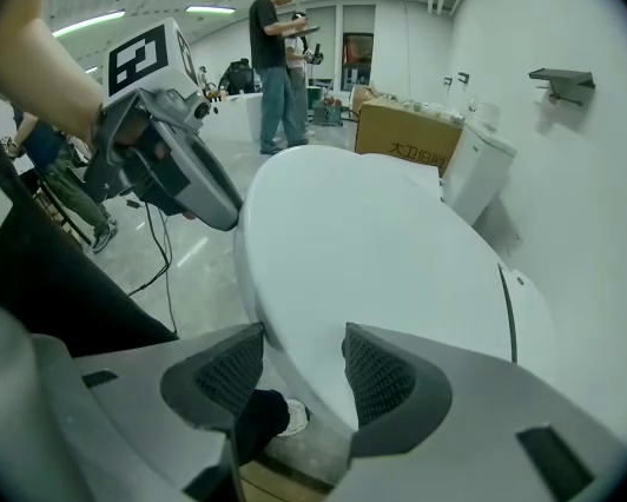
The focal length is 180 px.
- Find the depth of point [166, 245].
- 93.0 centimeters
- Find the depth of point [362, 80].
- 296.2 centimeters
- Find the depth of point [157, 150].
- 8.6 centimeters
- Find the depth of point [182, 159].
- 9.3 centimeters
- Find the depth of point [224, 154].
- 179.6 centimeters
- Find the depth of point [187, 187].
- 10.5 centimeters
